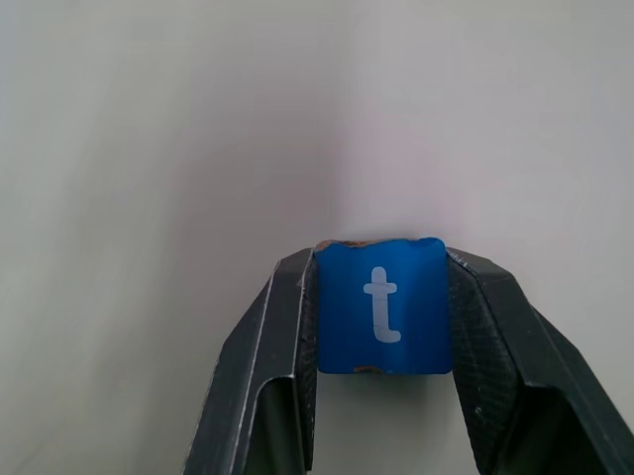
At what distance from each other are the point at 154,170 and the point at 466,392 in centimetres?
10.2

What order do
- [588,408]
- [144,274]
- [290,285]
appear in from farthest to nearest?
[144,274] > [290,285] > [588,408]

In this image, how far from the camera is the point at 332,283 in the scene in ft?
0.310

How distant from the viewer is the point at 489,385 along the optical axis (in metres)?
0.065

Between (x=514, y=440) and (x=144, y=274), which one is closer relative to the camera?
(x=514, y=440)

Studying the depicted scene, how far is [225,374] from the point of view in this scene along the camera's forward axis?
6.1 cm

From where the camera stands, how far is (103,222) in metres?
0.113

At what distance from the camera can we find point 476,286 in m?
0.073

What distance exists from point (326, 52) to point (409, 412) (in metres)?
0.109

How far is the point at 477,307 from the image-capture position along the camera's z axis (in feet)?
0.233

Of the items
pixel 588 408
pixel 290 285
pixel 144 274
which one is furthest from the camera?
pixel 144 274

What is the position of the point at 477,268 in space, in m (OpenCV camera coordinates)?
(0.033, 0.006, 0.079)

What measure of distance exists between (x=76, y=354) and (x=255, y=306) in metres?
0.061

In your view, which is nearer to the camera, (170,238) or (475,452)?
(475,452)

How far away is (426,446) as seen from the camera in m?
0.090

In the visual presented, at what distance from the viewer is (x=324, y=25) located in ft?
0.423

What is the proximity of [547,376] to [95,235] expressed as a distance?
0.113 meters

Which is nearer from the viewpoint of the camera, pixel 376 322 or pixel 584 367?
pixel 584 367

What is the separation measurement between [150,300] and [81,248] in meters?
0.026

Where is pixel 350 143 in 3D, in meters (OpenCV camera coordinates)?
(0.011, -0.028, 0.117)

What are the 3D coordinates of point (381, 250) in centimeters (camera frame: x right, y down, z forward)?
(1.7, 0.3, 9.4)

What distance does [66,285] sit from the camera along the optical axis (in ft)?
0.351

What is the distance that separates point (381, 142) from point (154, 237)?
0.072m
